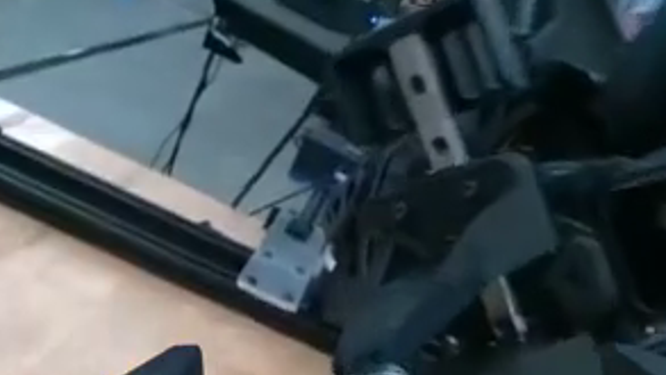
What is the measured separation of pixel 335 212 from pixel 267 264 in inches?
2.83

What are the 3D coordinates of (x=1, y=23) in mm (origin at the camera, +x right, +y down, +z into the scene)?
(-1539, -753, 3463)

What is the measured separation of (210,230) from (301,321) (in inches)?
4.70

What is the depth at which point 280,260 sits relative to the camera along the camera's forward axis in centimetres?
59.4

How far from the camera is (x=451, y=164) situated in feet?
0.73

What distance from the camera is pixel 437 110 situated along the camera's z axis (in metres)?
0.22

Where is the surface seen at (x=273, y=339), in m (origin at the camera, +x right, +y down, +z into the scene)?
(-0.043, 0.111, 0.530)

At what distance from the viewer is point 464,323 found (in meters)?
0.22

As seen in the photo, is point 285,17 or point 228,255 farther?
point 285,17

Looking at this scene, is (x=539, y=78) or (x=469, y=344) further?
(x=539, y=78)

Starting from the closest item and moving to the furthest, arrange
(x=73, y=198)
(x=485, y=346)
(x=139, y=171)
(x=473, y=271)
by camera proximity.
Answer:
(x=473, y=271)
(x=485, y=346)
(x=73, y=198)
(x=139, y=171)

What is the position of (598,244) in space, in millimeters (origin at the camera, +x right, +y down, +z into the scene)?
(80, 17, 220)

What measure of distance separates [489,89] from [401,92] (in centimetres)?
2.8

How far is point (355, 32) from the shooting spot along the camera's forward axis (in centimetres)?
99.4

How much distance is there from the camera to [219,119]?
342.0 centimetres

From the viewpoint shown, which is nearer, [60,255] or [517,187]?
[517,187]

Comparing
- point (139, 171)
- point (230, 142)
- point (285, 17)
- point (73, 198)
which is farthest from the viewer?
point (230, 142)

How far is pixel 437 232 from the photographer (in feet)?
0.71

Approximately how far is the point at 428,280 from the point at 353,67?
3.50 inches

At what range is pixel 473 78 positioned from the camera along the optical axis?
0.752 feet

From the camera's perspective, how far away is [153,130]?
2995mm

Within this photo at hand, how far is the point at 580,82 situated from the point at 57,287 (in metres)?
0.35

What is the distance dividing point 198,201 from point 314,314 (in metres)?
0.18
